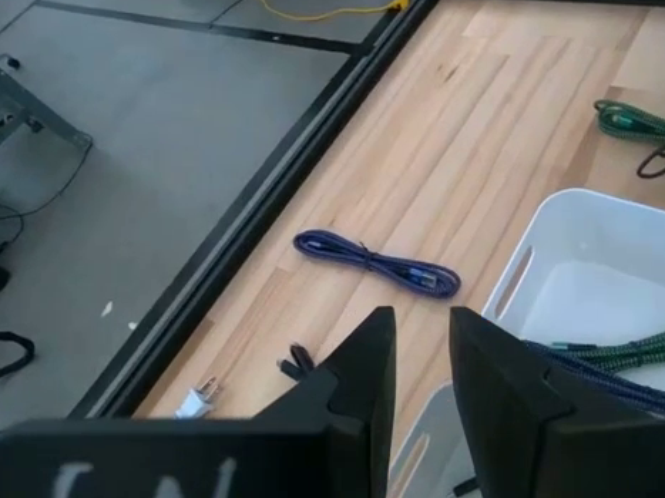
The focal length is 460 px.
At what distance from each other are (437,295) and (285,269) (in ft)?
0.519

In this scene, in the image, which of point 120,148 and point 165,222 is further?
point 120,148

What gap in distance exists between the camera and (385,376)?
0.073 meters

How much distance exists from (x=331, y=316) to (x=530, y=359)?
33.8 cm

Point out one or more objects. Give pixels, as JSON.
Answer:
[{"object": "blue cable", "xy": [378, 263]}]

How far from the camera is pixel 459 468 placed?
299 millimetres

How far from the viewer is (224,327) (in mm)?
450

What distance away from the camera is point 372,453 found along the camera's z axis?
0.062 metres

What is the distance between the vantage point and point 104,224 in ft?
7.024

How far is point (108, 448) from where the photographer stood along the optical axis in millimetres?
38

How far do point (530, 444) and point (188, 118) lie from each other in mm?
2450

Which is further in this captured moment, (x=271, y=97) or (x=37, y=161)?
(x=37, y=161)

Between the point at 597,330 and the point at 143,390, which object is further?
the point at 143,390

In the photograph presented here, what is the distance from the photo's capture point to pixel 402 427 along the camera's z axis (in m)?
0.334

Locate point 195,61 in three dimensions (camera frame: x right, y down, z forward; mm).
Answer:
(-728, -1009, 2570)

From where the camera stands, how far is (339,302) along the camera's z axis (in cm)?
41.1

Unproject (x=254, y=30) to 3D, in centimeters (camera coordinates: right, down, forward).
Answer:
(-41.0, -116.4, 250.5)

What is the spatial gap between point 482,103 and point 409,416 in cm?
31.6
